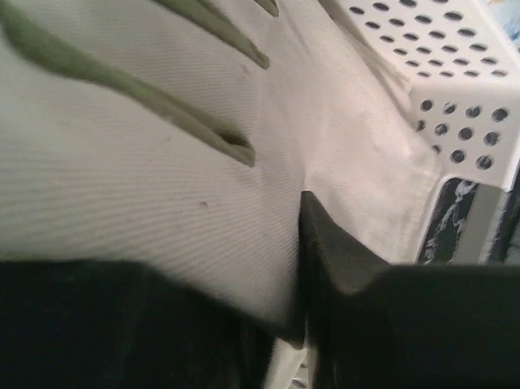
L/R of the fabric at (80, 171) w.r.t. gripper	Left
